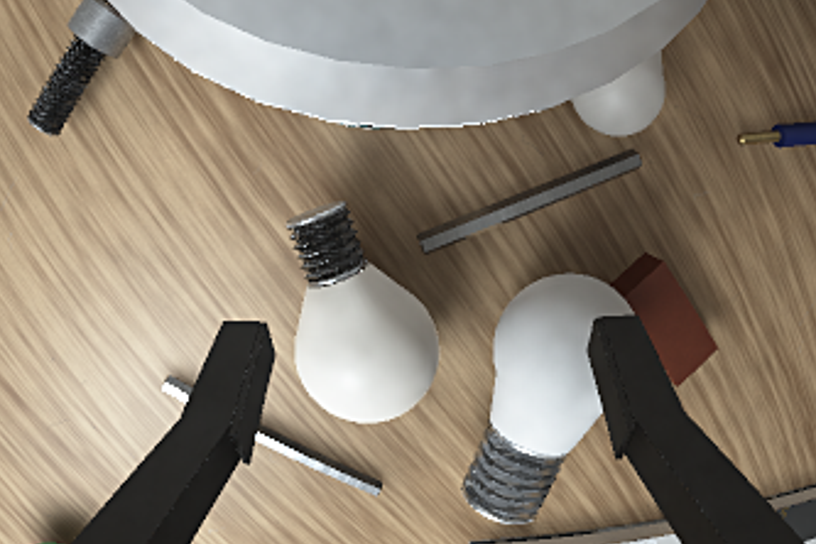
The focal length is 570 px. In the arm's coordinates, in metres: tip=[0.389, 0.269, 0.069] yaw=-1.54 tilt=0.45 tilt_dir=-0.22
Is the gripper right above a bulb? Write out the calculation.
Bulb: pixel (356, 324)
Going straight down, the gripper lands at: (418, 304)
Error right in the image ≈ -0.016 m
Error up in the image ≈ -0.001 m
Image right, in the arm's axes = (cos(yaw), sin(yaw)) = (cos(-1.54), sin(-1.54)) = (0.031, -1.000)
Image up, in the arm's axes = (-sin(yaw), cos(yaw)) = (1.000, 0.031)
Move = error right × image right + error up × image up = -0.016 × (0.031, -1.000) + (-0.001) × (1.000, 0.031) = (-0.001, 0.016) m
New position = tip + move = (0.389, 0.269) + (-0.001, 0.016) = (0.388, 0.285) m
Distance to move = √((-0.001)² + 0.016²) = 0.016 m
Lined up (within 0.02 m)? 0.016 < 0.02, so yes
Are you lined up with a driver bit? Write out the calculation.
Driver bit: pixel (528, 202)
Going straight down, the gripper lands at: (418, 304)
Error right in the image ≈ 0.033 m
Error up in the image ≈ 0.023 m
Image right, in the arm's axes = (cos(yaw), sin(yaw)) = (cos(-1.54), sin(-1.54)) = (0.031, -1.000)
Image up, in the arm's axes = (-sin(yaw), cos(yaw)) = (1.000, 0.031)
Move = error right × image right + error up × image up = 0.033 × (0.031, -1.000) + 0.023 × (1.000, 0.031) = (0.024, -0.032) m
New position = tip + move = (0.389, 0.269) + (0.024, -0.032) = (0.413, 0.237) m
Distance to move = √(0.024² + (-0.032)²) = 0.040 m
Lined up (within 0.02 m)? 0.040 ≥ 0.02, so no
